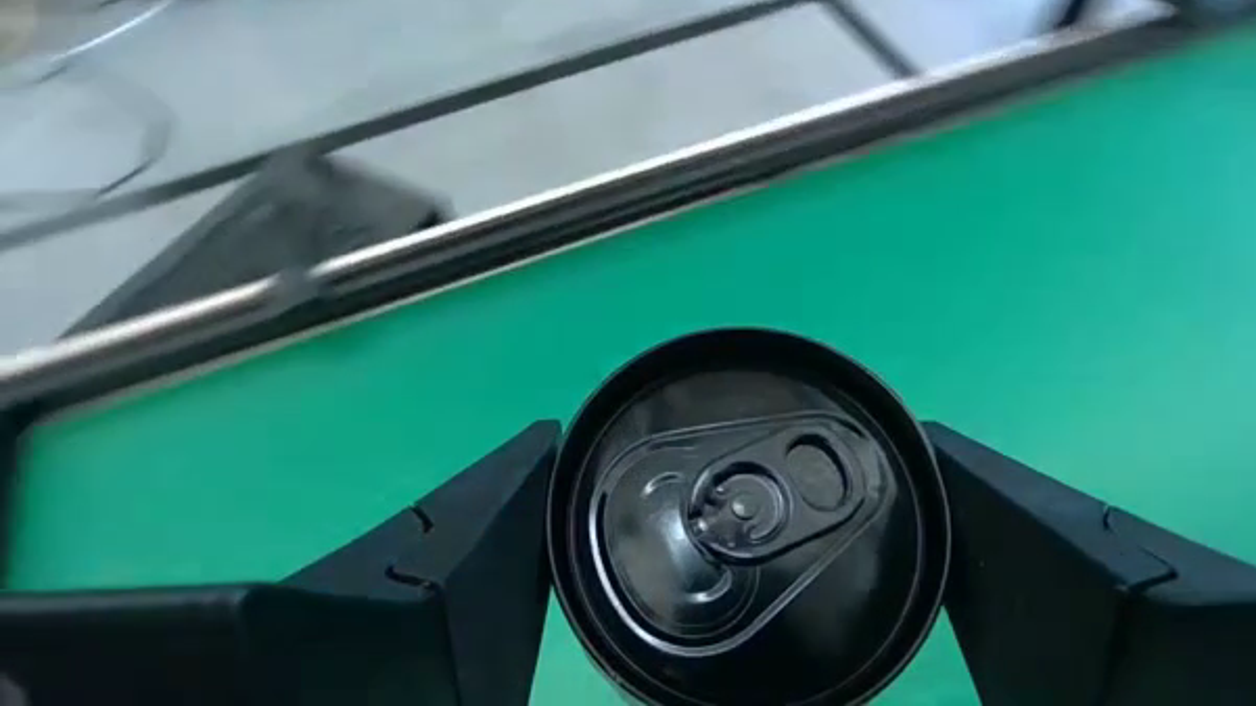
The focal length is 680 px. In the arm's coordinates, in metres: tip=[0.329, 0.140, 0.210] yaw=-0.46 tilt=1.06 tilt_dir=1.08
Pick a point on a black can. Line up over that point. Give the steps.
Black can: at (747, 516)
Where the gripper would land: (736, 454)
Offset right in the image ~ 0.000 m
Offset up in the image ~ -0.016 m
Image right, in the arm's axes = (cos(yaw), sin(yaw)) = (cos(-0.46), sin(-0.46)) = (0.896, -0.444)
Image up, in the arm's axes = (-sin(yaw), cos(yaw)) = (0.444, 0.896)
Move = offset right * image right + offset up * image up = 0.000 * (0.896, -0.444) + (-0.016) * (0.444, 0.896) = (-0.007, -0.014) m
New position = tip + move = (0.329, 0.140) + (-0.007, -0.014) = (0.322, 0.126) m
Length of the move = sqrt((-0.007)**2 + (-0.014)**2) = 0.016 m
Lined up before moving (within 0.02 m)? 0.016 < 0.02, so yes
